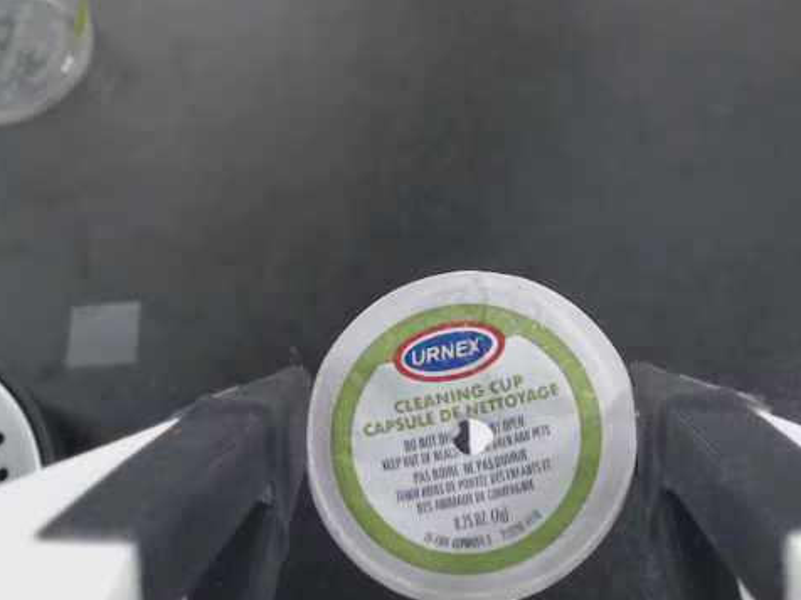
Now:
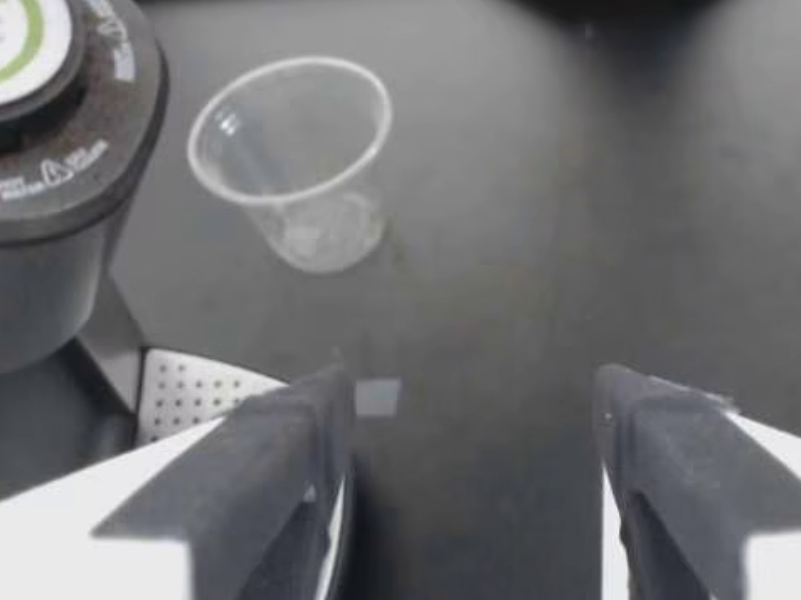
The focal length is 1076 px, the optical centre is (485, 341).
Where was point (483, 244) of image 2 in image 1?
[253, 62]
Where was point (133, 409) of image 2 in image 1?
out of view
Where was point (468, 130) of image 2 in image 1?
out of view
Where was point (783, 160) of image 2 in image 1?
out of view
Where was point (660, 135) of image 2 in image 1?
out of view
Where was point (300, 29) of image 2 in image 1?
out of view
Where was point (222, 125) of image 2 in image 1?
out of view
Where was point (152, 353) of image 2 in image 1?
out of view
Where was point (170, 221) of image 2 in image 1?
out of view
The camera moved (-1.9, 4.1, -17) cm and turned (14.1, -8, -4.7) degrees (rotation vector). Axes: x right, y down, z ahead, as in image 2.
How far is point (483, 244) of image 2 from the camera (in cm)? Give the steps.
In image 1: (253, 62)
Lens distortion: small
With the camera's turn undone = (253, 62) rotated by (-14.1, 8, 4.7) degrees = (424, 325)
Shift in y = 325 - 244 = 81 px
Pixels from centre = 325 - 341 = -16 px
Depth = (focal length × move down - pixels from centre × move ahead) / shift = (1076 × 4.1 - (-16) × (-17)) / 81 = (4411.6 - 272) / 81 = 4139.6 / 81 = 51.1 cm
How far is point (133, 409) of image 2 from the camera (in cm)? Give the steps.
In image 1: out of view, so can't triangulate
Estimated depth ≈ 44.9 cm
